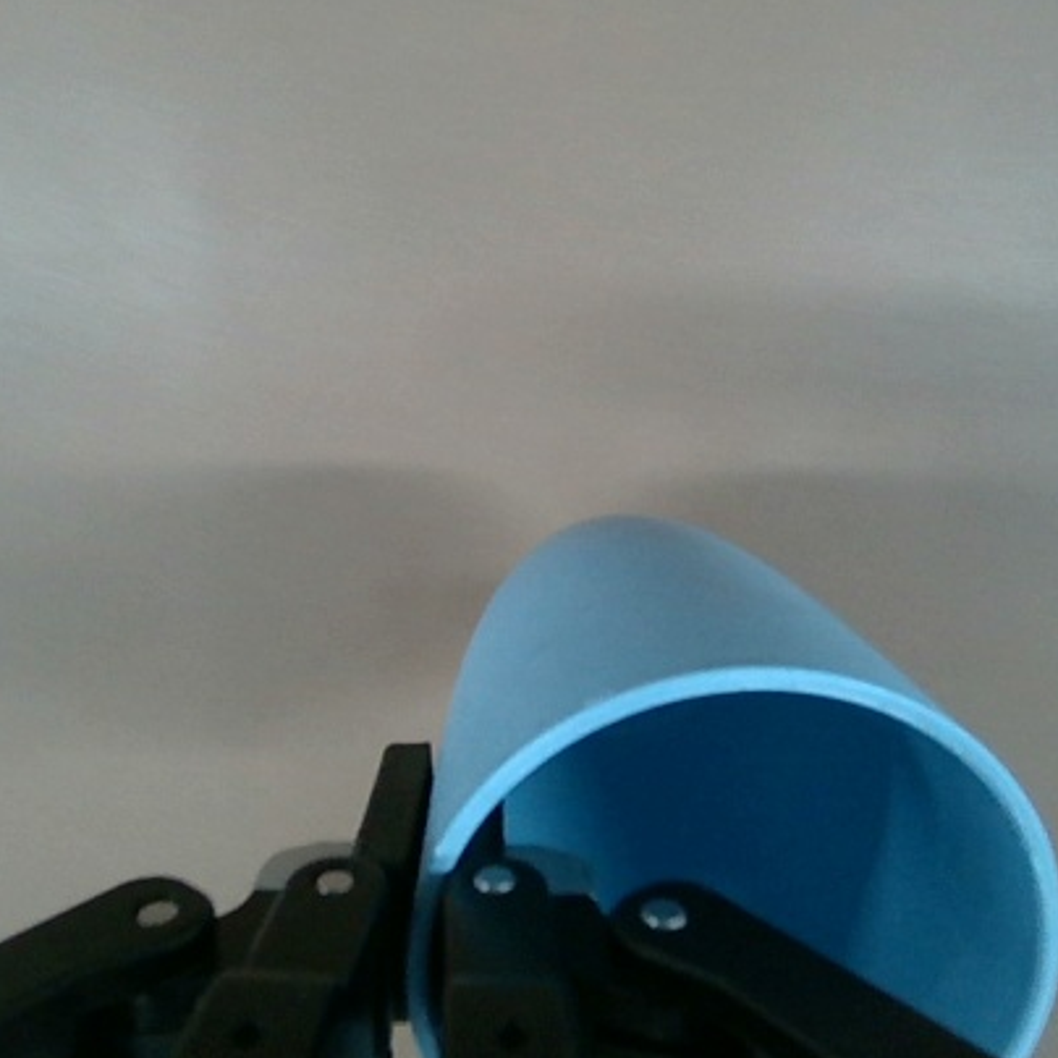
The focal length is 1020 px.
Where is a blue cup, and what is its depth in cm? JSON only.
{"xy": [784, 810], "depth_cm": 19.0}
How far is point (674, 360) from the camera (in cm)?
27.7
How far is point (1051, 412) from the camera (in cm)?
28.3
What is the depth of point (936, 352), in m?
0.279
